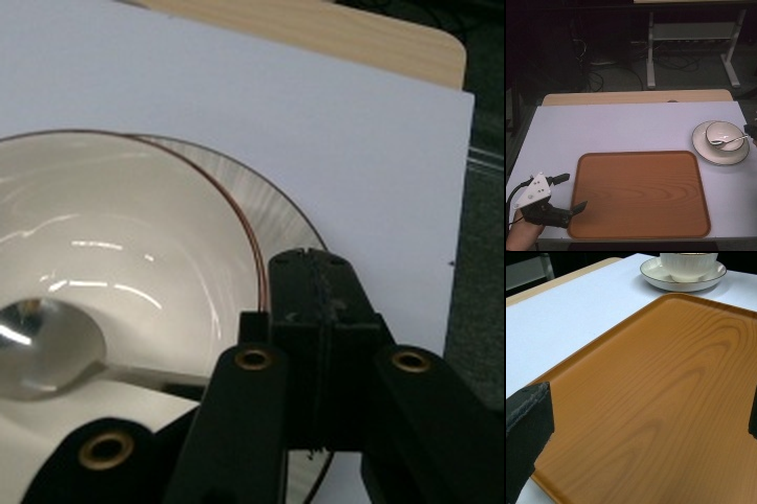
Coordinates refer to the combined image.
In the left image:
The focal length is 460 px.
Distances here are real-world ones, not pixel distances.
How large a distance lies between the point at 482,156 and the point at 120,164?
4.109 ft

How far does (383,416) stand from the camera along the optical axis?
6.8 cm

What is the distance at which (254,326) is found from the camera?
0.299 ft

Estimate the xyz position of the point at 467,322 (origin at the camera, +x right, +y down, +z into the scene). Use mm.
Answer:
(454, 148, 952)

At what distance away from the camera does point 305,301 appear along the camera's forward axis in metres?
0.089

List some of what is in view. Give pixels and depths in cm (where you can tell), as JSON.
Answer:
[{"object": "white bowl", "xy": [28, 261], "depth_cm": 16.9}, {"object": "metal spoon", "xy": [34, 358]}]

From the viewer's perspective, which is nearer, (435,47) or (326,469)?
(326,469)

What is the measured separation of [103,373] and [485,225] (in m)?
1.110

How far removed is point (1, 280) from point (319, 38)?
0.276m

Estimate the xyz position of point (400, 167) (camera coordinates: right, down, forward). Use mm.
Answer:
(80, -46, 246)

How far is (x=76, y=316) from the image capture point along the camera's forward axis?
0.557 feet

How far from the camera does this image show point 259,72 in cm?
27.8

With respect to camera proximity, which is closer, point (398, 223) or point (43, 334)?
point (43, 334)

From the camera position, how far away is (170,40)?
29.0cm

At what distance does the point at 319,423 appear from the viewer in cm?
8.0

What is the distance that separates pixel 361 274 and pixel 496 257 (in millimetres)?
973

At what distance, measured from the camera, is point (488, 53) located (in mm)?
1422

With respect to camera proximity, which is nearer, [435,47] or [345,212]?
[345,212]
